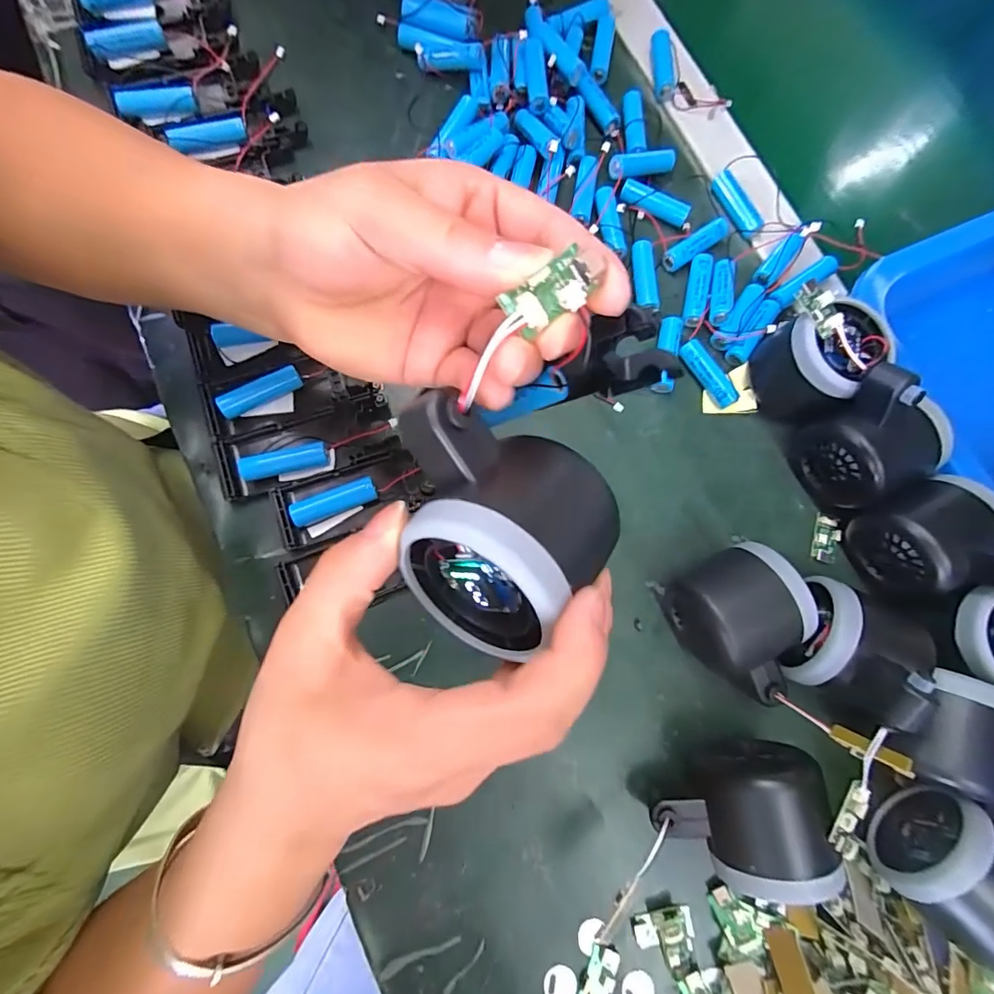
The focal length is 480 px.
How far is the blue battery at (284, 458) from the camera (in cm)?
28.5
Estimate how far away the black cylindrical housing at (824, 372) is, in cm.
29.0
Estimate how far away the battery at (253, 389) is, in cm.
29.3
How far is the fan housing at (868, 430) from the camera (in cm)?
27.3
